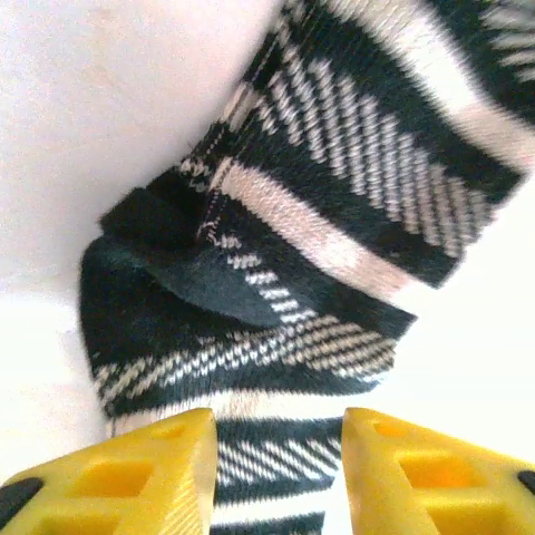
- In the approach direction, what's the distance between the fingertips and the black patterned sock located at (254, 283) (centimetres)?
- Looks like 3.7 cm.
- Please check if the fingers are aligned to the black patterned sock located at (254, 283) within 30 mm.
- yep
